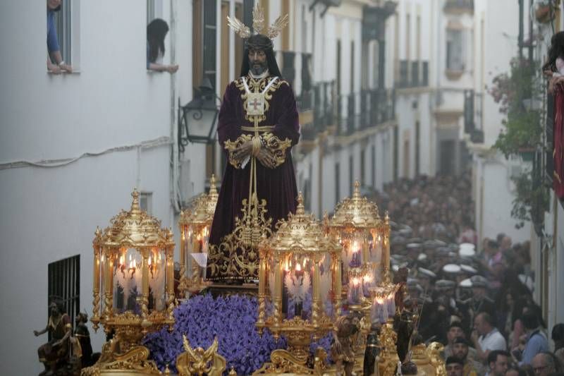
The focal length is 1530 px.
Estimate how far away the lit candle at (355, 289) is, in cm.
1342.2
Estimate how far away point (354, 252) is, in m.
14.242
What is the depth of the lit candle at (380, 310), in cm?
1277.3
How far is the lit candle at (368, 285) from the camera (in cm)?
1349.2
